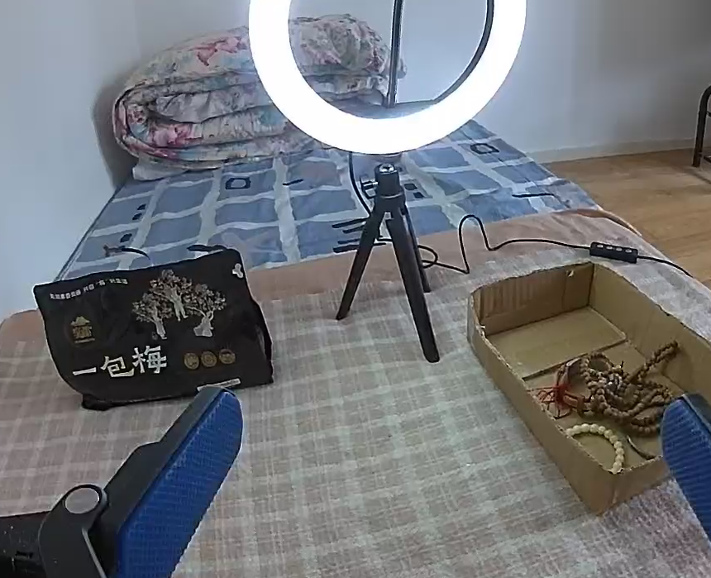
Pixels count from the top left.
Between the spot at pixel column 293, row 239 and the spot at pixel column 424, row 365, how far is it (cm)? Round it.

Around 40cm.

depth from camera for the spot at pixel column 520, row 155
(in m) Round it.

Its depth is about 1.11m.

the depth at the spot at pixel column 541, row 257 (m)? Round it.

Roughly 0.67m.

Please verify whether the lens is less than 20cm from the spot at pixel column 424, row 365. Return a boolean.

false

